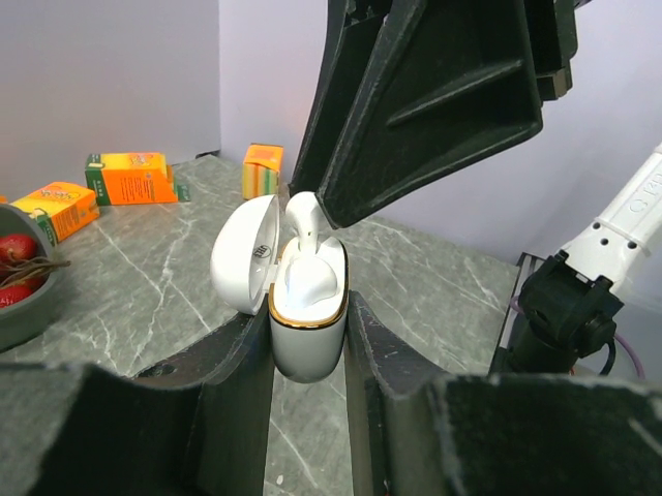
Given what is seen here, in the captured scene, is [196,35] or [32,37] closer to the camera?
[32,37]

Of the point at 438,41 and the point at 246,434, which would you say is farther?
the point at 438,41

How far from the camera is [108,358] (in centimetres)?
43.1

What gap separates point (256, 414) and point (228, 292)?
0.032 m

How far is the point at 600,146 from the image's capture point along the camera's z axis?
594 mm

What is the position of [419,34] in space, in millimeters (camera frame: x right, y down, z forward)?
(27, -65, 120)

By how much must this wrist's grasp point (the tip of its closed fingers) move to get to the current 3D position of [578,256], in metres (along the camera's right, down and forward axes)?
(0.252, -0.012, 0.248)

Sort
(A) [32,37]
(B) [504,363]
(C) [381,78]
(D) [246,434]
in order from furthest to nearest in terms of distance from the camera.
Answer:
1. (A) [32,37]
2. (B) [504,363]
3. (C) [381,78]
4. (D) [246,434]

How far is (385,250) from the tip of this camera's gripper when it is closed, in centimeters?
54.4

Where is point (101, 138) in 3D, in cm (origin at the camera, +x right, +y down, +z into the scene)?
(-41.8, -20.5, 73.6)

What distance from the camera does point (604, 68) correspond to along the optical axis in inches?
21.81

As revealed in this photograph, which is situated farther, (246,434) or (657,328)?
(657,328)

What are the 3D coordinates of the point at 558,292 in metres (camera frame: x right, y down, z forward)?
(0.228, 0.042, 0.402)

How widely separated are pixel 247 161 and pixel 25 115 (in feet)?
1.135

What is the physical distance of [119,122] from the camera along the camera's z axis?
29.53 inches

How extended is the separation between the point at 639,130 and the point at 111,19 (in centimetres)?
83.1

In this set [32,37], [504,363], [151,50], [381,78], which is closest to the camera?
[381,78]

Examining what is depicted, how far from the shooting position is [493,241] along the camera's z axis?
740 mm

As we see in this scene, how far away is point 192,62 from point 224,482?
89.7cm

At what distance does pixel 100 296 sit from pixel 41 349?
94 millimetres

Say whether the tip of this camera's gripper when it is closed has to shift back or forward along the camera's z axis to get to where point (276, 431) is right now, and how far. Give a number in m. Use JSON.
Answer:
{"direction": "forward", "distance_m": 0.235}

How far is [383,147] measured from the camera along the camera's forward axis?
127 mm

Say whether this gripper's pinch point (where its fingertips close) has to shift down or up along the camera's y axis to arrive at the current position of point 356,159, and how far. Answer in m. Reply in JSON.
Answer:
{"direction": "up", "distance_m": 0.046}

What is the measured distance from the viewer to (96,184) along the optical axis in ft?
2.187

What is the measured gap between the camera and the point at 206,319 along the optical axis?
0.497m

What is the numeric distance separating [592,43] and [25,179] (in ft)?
2.900

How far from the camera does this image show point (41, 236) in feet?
1.622
